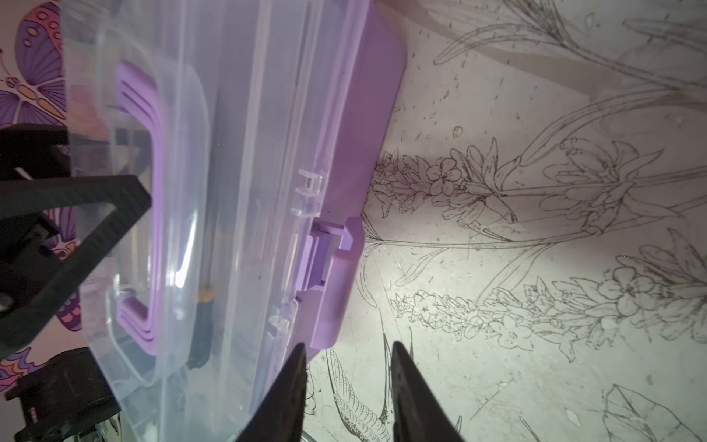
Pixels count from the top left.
depth of the spot at pixel (377, 411): 8.2 inches
the spot at pixel (96, 386) camera distance: 12.6 inches
nearer of the spot at pixel (575, 193) and the spot at pixel (283, 372): The spot at pixel (283, 372)
farther from lens, the spot at pixel (317, 347) or the spot at pixel (554, 415): The spot at pixel (554, 415)
real distance the spot at pixel (377, 411) to the spot at pixel (283, 372): 6.9 inches
